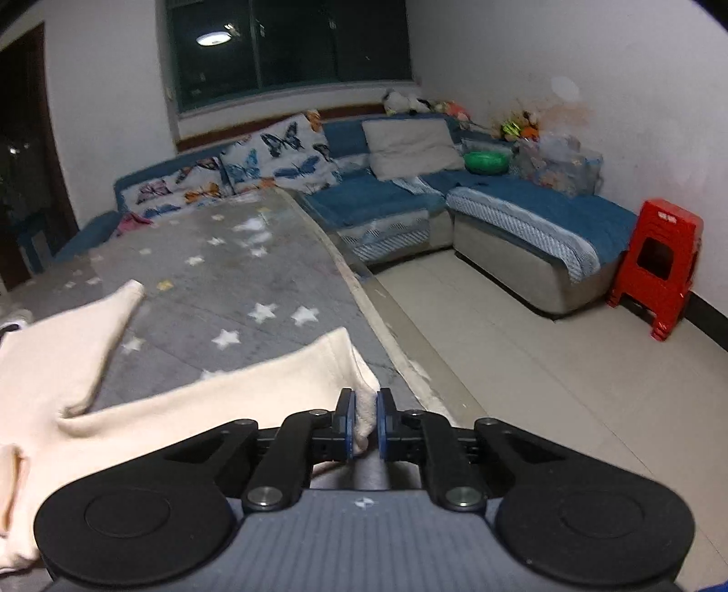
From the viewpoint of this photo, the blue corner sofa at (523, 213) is 1.23 m away.
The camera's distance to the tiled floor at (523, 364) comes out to 1.06 m.
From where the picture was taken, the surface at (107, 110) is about 1.30 m away.
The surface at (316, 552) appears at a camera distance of 0.04 m.
